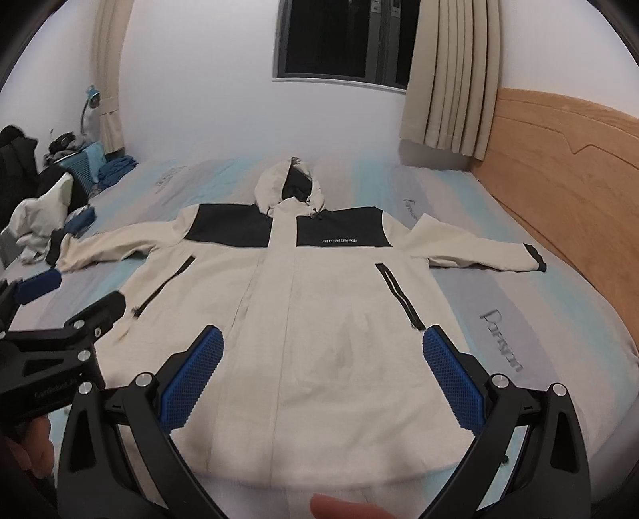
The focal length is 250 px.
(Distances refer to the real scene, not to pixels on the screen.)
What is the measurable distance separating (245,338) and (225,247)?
0.863ft

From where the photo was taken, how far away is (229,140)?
1094 millimetres

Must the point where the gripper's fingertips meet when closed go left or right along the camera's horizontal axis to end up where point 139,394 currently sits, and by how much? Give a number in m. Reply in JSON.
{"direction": "left", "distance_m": 0.059}

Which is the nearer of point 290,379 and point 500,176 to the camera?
point 290,379

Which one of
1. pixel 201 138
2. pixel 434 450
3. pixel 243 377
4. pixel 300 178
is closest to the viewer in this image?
pixel 434 450

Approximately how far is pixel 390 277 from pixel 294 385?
0.879 feet

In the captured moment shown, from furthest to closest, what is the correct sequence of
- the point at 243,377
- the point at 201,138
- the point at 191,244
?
the point at 201,138 → the point at 191,244 → the point at 243,377

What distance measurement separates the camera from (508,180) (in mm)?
811

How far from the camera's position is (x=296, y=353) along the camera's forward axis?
28.4 centimetres

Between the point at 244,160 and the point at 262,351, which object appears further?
the point at 244,160

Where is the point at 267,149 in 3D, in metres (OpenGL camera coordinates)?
(-0.293, 0.576, -1.126)

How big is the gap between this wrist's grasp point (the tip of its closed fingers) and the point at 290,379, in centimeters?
16.2

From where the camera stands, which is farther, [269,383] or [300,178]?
[300,178]

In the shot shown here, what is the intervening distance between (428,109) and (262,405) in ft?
4.021

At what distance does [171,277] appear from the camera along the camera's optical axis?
15.69 inches

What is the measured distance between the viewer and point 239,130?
3.503 feet

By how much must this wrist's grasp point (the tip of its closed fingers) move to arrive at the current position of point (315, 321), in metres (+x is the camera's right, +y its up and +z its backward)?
(-0.015, -0.045, -0.204)

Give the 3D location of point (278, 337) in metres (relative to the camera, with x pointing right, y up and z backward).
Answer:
(-0.061, -0.096, -0.302)

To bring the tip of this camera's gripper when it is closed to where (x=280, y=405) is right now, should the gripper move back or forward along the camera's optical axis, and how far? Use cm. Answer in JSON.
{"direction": "forward", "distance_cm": 9.7}

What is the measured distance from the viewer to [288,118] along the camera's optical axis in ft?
3.419

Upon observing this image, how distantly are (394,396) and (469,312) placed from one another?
228 mm

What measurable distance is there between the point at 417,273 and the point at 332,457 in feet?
1.189

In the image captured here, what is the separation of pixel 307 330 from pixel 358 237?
29.8 centimetres

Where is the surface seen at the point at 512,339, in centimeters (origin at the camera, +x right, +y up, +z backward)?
(31.6, -12.8, -31.1)

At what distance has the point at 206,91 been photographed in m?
0.929

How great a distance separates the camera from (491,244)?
1.908 feet

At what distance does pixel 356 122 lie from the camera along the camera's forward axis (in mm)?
1048
